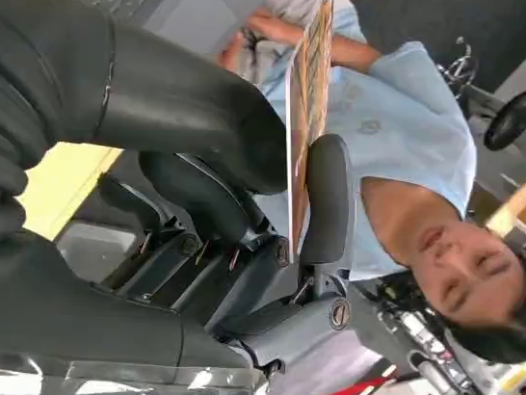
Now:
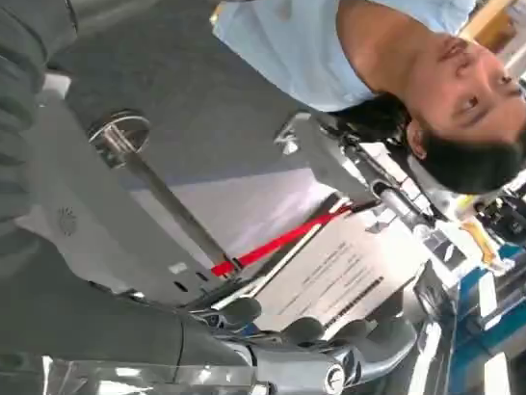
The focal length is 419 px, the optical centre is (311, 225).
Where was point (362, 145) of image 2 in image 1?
[400, 313]
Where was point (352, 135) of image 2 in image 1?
[390, 302]
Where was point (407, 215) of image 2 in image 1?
[448, 392]
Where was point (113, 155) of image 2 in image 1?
hidden
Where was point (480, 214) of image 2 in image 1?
out of view
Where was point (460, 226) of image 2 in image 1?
out of view
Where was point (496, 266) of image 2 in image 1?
out of view
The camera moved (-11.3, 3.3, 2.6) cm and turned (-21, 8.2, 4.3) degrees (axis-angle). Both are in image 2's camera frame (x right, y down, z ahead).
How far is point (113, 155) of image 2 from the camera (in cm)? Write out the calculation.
In image 1: hidden, so can't triangulate
Depth ≈ 203.2 cm
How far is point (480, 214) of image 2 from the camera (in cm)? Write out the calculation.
In image 1: out of view, so can't triangulate
Depth ≈ 193.9 cm
